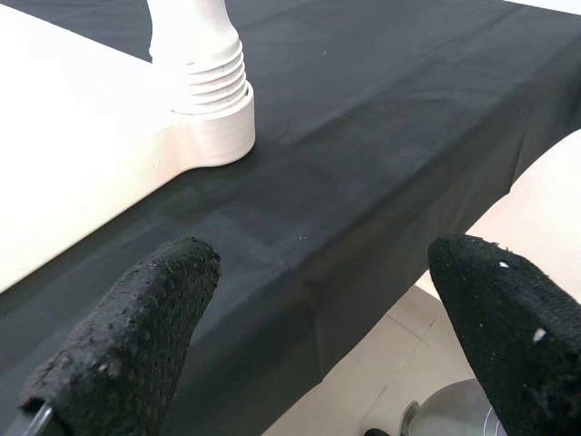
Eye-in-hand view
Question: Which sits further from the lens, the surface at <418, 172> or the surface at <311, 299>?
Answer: That would be the surface at <418, 172>.

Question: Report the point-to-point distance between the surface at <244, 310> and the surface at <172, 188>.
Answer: Roughly 10.4 cm.

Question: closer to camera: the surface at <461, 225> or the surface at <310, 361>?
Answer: The surface at <310, 361>.

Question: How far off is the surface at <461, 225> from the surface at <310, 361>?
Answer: Around 19.6 cm, point to point.

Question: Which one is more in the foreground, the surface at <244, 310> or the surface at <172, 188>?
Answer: The surface at <244, 310> is nearer the lens.

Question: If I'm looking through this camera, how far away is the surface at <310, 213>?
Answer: Its depth is about 23.9 cm.

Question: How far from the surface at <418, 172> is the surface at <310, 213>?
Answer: About 9.1 cm.

